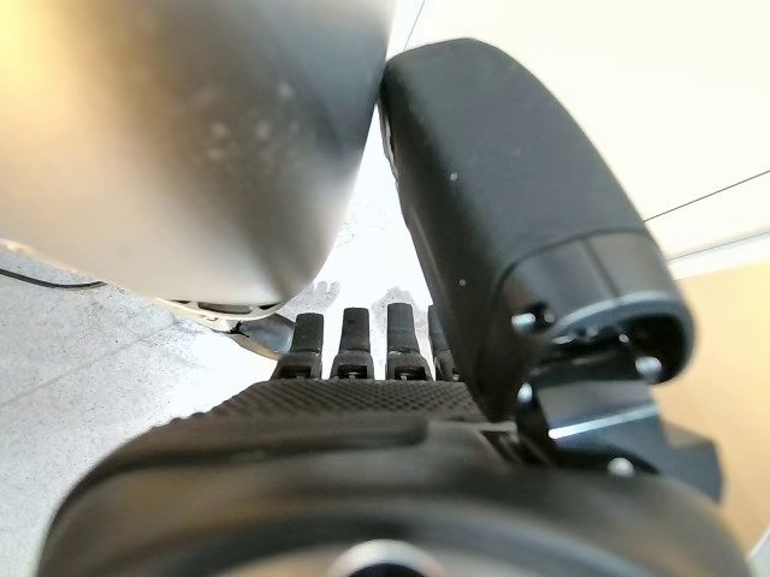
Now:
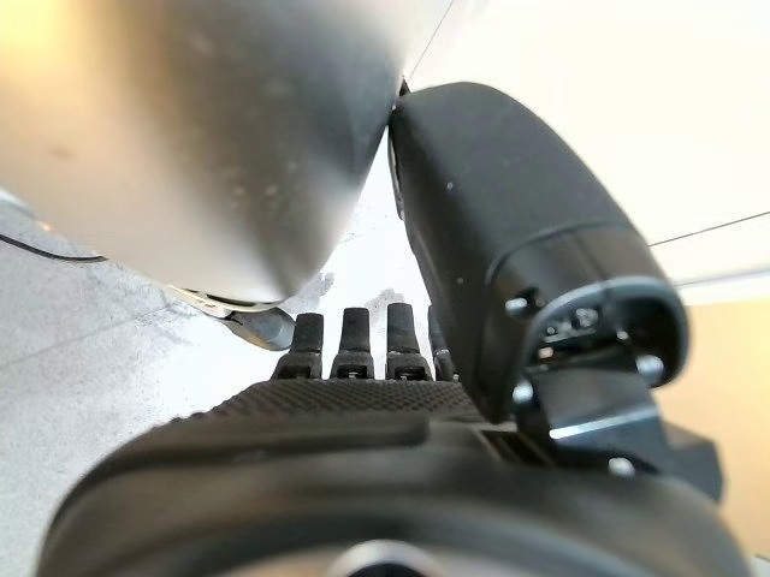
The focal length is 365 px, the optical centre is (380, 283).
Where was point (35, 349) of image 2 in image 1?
[43, 380]
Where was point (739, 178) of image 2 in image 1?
[748, 134]
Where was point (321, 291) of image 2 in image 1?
[326, 296]
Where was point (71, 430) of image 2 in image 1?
[86, 459]
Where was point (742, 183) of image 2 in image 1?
[752, 138]
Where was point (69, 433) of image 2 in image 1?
[83, 462]
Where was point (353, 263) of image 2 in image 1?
[355, 265]
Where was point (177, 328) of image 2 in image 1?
[184, 347]
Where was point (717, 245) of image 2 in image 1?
[732, 207]
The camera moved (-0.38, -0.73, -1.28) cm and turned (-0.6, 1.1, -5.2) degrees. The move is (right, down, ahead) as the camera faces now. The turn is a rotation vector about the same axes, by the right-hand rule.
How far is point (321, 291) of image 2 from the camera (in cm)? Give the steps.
Match in image 1: (326, 296)
Lens distortion: small
Without the rotation = (326, 296) rotated by (0.6, -1.1, 5.2) degrees = (318, 287)
Shift in y = 287 − 291 = -4 px, too small to triangulate
Depth by eye ≈ 60.0 cm
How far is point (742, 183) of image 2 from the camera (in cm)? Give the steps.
Match in image 1: (752, 138)
Lens distortion: small
Without the rotation = (752, 138) rotated by (0.6, -1.1, 5.2) degrees = (751, 170)
Shift in y = 170 − 183 = -13 px
Pixels from centre = 170 − 283 = -113 px
Depth = (focal length × move down − pixels from centre × move ahead) / shift = (365 × (-0.73) − (-113) × (-1.28)) / (-13) = (-266.45 − 144.64) / (-13) = -411.09 / (-13) = 31.6 cm
